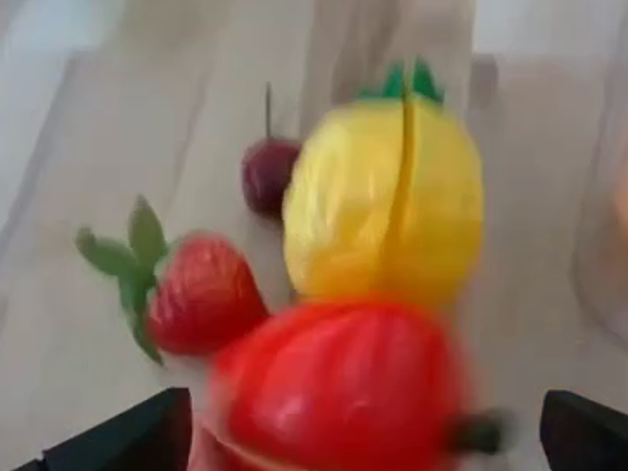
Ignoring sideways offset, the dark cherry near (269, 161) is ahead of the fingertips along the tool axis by 7 centimetres.
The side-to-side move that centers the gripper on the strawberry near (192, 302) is 4 centimetres left.
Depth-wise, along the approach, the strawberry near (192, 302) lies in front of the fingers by 3 centimetres.
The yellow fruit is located 5 centimetres from the end effector's fingertips.
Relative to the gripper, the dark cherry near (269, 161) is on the left.
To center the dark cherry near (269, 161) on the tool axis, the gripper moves 2 centimetres left and 4 centimetres up.
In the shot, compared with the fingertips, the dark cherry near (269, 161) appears higher.
